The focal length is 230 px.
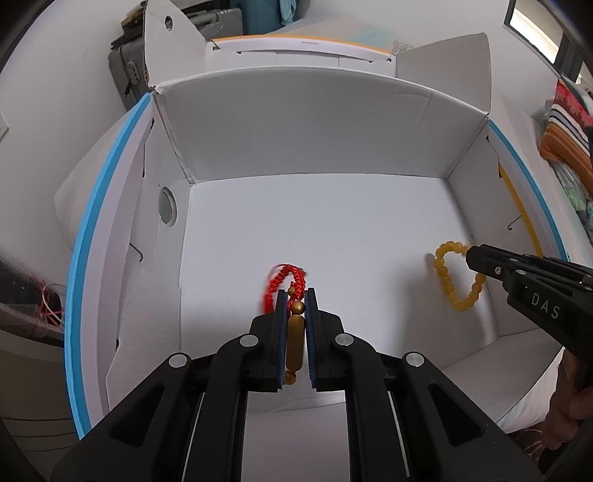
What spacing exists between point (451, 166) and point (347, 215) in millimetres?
171

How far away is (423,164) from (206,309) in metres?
0.279

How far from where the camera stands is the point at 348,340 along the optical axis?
0.073 m

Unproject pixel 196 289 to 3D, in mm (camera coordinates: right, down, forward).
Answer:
(-84, 39, 180)

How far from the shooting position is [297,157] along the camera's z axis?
214 millimetres

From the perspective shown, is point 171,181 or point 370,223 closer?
point 171,181

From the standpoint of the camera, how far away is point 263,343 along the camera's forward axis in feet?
0.249

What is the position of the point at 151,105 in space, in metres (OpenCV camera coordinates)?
(-0.106, -0.101, 0.119)

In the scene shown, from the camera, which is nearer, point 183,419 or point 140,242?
point 183,419

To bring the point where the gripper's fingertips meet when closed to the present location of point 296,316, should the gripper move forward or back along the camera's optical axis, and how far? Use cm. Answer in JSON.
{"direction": "back", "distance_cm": 2.7}

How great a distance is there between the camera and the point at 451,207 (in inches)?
9.30

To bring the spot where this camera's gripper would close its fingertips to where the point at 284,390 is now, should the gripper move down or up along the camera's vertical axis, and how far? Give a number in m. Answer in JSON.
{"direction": "down", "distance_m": 0.078}

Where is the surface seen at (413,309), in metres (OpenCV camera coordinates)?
(0.107, 0.059, 0.181)

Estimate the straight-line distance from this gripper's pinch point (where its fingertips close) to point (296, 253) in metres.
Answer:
0.073

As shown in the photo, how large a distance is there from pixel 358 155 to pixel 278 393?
0.760 feet

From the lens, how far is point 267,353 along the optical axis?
0.234 ft

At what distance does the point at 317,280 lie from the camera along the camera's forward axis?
189 millimetres

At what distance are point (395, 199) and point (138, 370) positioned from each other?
0.273 meters

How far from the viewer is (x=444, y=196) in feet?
0.796

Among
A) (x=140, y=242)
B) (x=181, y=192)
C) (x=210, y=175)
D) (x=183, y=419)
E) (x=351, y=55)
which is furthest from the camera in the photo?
(x=351, y=55)

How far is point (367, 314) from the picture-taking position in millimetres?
178

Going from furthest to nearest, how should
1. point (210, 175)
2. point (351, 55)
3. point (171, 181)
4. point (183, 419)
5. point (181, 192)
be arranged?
point (351, 55) → point (210, 175) → point (181, 192) → point (171, 181) → point (183, 419)

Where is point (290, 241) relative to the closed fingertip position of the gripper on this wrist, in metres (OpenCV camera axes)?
(-0.004, -0.037, 0.073)

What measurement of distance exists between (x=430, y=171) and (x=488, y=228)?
104 millimetres

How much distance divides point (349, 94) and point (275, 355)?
18.7 cm

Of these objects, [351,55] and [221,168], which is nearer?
[221,168]

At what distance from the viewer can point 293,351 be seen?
100 millimetres
